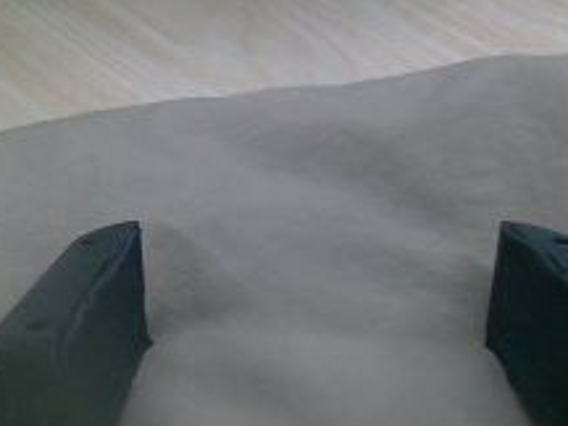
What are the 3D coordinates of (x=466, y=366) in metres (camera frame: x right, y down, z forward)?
(0.027, 0.023, 0.085)

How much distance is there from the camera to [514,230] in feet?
0.277

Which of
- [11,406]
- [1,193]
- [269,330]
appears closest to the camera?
[11,406]

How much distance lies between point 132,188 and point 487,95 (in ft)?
0.226

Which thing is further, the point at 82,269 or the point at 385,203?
the point at 385,203

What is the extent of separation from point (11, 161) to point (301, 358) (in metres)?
0.074

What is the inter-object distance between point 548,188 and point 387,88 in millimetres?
40

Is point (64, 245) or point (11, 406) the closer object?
point (11, 406)

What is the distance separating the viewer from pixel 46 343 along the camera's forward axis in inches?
2.43

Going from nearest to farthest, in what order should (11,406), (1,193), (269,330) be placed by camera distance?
(11,406) → (269,330) → (1,193)

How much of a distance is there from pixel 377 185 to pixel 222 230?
0.028m

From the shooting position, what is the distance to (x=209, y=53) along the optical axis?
0.553ft

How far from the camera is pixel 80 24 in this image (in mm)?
176

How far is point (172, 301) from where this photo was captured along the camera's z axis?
91mm

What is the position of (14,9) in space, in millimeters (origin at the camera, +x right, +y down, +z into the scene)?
(-86, -65, 180)

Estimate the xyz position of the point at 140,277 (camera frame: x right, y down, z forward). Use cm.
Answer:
(-2.2, 1.0, 8.6)

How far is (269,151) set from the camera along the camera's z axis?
10.9cm

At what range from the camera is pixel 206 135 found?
0.114m

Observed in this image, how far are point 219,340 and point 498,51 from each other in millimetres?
127

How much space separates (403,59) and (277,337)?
0.108m

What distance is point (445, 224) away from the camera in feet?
0.316

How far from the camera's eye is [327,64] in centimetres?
16.6
